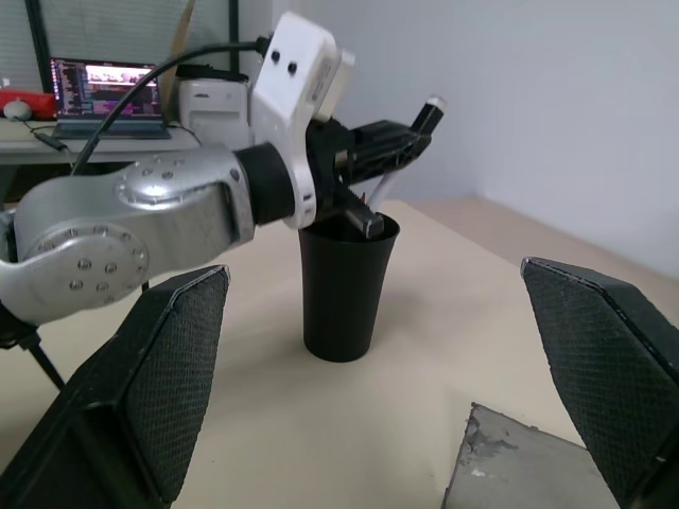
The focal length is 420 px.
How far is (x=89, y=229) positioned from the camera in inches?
7.44

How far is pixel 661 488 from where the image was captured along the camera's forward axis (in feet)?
0.20

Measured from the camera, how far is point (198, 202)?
211mm

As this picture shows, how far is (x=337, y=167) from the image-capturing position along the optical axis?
0.855 ft

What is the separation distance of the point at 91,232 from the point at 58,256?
0.055 ft

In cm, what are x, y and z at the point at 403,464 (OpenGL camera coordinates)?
(4.4, -13.3, -26.3)

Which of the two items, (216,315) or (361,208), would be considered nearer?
(216,315)

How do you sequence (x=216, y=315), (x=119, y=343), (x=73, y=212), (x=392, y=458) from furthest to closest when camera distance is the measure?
(x=392, y=458)
(x=73, y=212)
(x=216, y=315)
(x=119, y=343)

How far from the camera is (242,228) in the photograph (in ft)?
0.77

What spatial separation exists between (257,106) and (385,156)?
0.09m

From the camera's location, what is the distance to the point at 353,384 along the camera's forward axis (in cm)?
32.7

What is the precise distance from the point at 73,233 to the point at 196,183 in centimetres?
6.0

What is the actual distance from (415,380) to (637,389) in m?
0.28

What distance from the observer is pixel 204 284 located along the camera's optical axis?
0.09 metres

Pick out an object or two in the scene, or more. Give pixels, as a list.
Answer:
- black cup (344, 287)

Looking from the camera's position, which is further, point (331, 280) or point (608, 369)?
point (331, 280)

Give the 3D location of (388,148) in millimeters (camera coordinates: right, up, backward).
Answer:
(37, 71, -283)

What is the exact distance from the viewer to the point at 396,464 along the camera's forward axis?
0.860 ft
